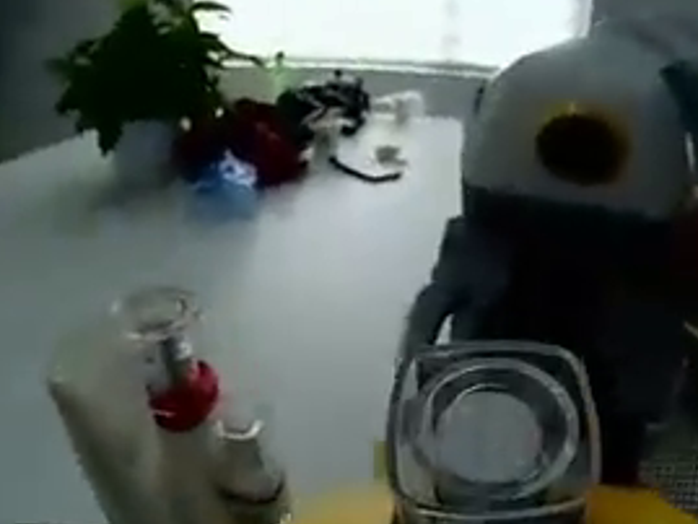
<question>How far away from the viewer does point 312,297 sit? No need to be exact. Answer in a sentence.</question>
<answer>Along the camera's viewing axis, point 312,297 is 23in out.</answer>
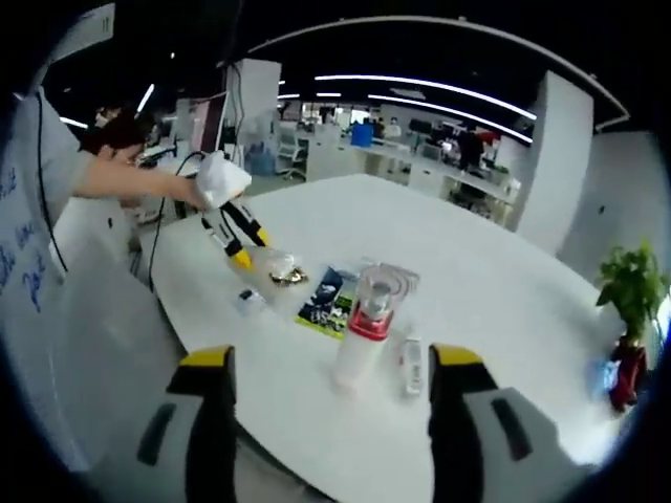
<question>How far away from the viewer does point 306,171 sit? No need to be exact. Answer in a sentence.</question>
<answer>Along the camera's viewing axis, point 306,171 is 123in out.</answer>
